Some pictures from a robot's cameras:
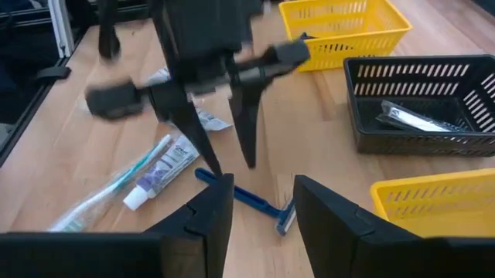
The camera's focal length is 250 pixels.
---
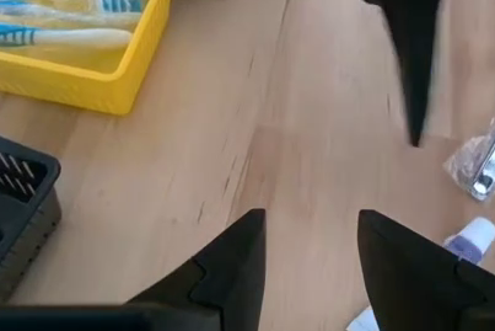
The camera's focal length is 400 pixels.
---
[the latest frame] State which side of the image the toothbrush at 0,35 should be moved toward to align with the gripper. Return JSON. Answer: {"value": "right"}
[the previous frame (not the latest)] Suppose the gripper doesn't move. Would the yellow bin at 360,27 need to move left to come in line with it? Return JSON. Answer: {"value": true}
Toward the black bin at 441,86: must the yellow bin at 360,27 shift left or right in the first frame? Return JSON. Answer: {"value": "right"}
